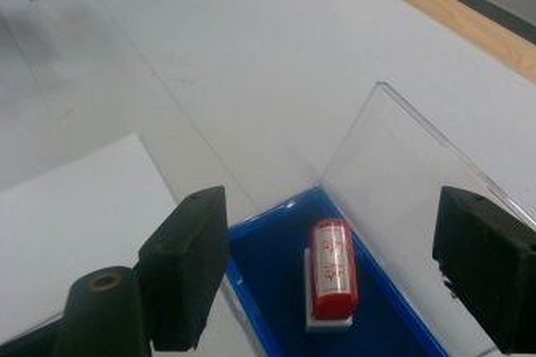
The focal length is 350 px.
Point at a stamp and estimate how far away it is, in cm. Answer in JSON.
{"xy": [331, 266], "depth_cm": 15.7}
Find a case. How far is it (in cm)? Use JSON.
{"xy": [275, 270], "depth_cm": 20.6}
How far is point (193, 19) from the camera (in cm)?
37.2
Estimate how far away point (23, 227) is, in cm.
22.8
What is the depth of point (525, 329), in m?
0.071
